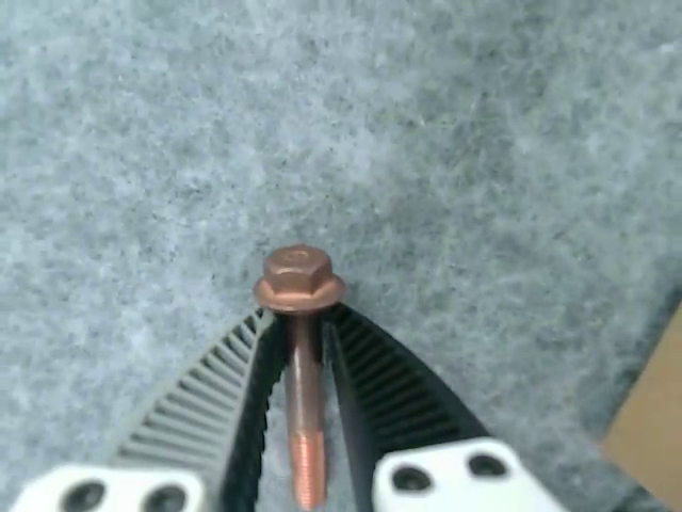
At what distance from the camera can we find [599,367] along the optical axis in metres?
0.129

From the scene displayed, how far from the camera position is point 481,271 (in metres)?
0.123

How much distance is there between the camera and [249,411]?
9.1 centimetres

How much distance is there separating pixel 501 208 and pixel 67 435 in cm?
12.5

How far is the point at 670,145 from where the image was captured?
120 mm

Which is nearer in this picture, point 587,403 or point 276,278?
point 276,278

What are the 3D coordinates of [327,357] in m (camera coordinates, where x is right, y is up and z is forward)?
(-0.003, -0.025, 0.124)

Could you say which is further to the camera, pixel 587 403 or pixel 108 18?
pixel 587 403

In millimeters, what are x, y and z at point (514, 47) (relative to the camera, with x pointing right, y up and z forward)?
(41, 50, 114)

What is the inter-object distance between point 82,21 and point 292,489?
126mm

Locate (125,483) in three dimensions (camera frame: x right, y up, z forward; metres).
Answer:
(-0.031, -0.032, 0.069)

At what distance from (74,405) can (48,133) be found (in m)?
0.067

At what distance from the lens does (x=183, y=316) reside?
121 millimetres

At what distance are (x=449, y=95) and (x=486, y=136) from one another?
0.044 ft

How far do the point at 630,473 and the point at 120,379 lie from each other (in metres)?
0.130

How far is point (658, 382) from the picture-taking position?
0.405 ft

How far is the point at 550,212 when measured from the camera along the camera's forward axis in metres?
0.122

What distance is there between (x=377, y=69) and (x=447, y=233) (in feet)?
0.140

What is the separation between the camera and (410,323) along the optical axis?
0.409 ft

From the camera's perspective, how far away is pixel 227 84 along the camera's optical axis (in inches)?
4.43
